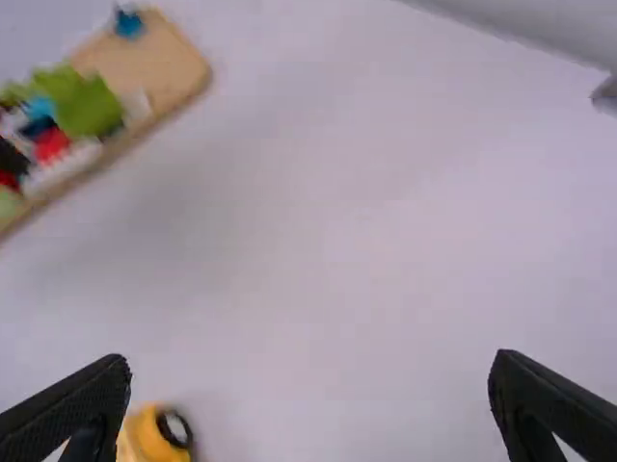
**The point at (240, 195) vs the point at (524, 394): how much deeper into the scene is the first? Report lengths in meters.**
0.246 meters.

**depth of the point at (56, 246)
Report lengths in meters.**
0.374 meters.

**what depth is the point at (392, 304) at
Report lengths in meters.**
0.236 meters.

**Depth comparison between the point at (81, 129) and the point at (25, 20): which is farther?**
The point at (25, 20).

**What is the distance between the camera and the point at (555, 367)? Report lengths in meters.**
0.193 meters.

